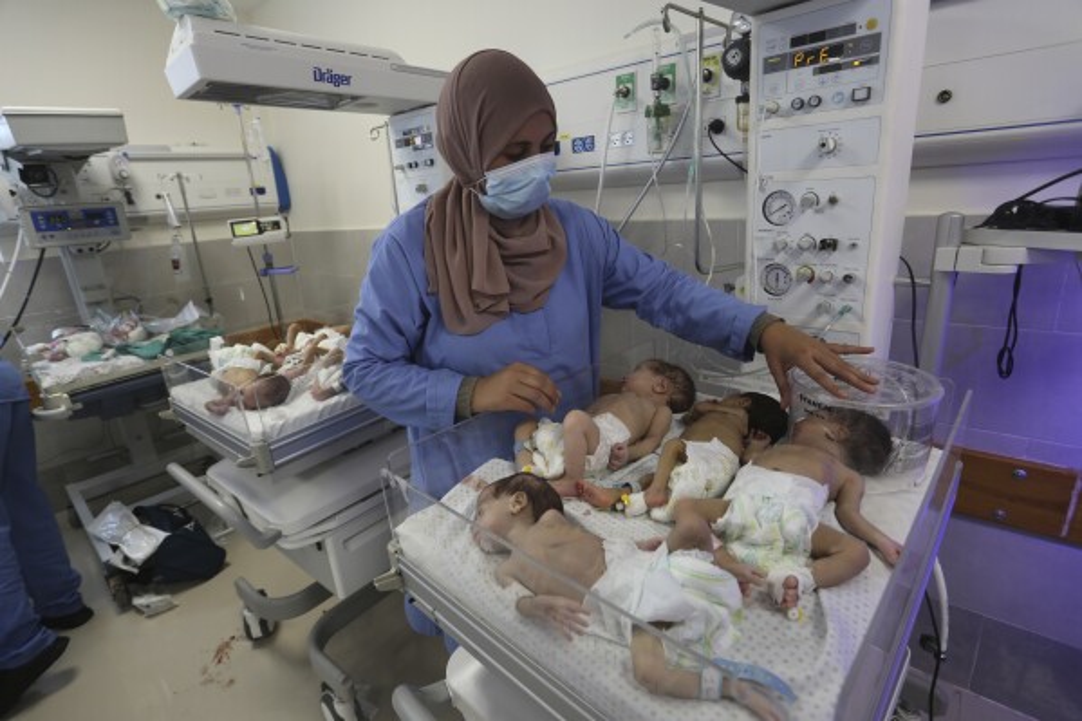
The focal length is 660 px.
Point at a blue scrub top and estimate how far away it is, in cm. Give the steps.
Location: (539, 338)
Edges: (344, 374), (759, 306)
Apparent size = sqrt((759 - 344)^2 + (374 - 306)^2) = 421 px
Physical size ≈ 68.1 cm
Distance from the camera = focal length * physical size / apparent size = 660 * 68.1 / 421 = 106.8 cm
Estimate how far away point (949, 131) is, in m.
1.16
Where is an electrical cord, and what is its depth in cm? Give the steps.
Location: (1010, 331)
Edges: (1003, 378), (1021, 266)
Apparent size = sqrt((1021 - 1003)^2 + (378 - 266)^2) = 113 px
Physical size ≈ 21.1 cm
Distance from the camera = focal length * physical size / apparent size = 660 * 21.1 / 113 = 123.2 cm
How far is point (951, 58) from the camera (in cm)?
113.9
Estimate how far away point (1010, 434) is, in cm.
126.3
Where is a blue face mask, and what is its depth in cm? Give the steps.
Location: (519, 187)
Edges: (485, 208), (555, 163)
Apparent size = sqrt((555 - 485)^2 + (208 - 163)^2) = 83 px
Physical size ≈ 12.7 cm
Distance from the camera = focal length * physical size / apparent size = 660 * 12.7 / 83 = 101.0 cm
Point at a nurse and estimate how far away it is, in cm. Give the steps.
Location: (521, 290)
Edges: (373, 253), (871, 380)
Apparent size = sqrt((871 - 373)^2 + (380 - 253)^2) = 514 px
Physical size ≈ 80.4 cm
Distance from the camera = focal length * physical size / apparent size = 660 * 80.4 / 514 = 103.2 cm
